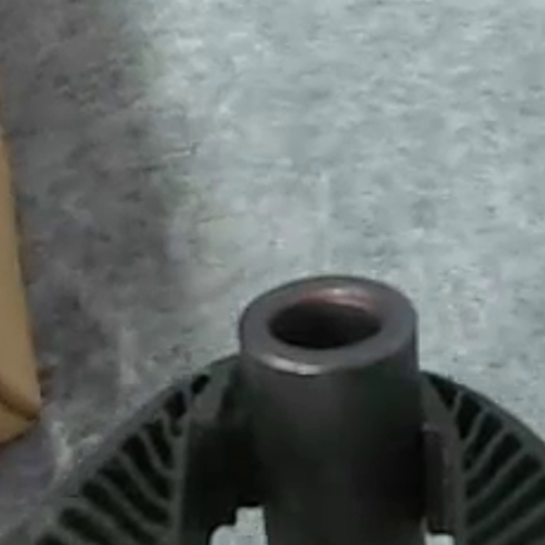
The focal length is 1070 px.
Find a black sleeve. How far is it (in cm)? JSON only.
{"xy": [330, 460], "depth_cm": 12.2}
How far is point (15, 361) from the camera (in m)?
0.245
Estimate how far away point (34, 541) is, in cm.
10.0
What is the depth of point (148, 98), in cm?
29.8
